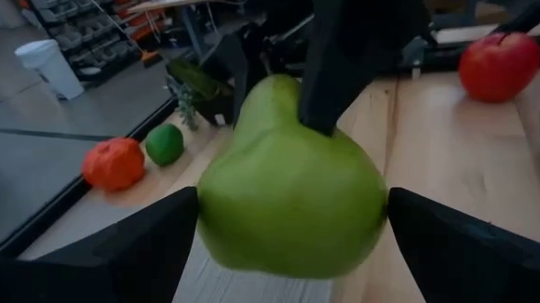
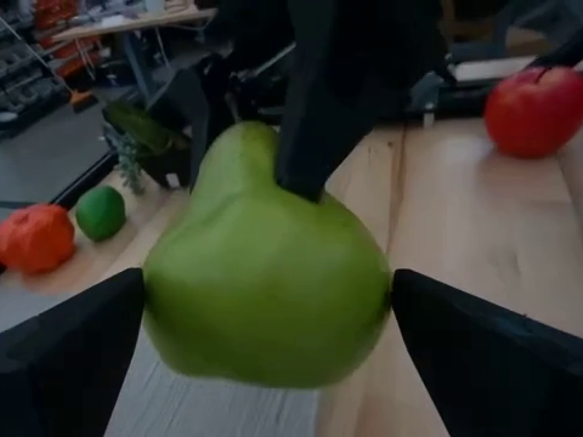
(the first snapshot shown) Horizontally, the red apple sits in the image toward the right.
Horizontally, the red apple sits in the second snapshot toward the right.
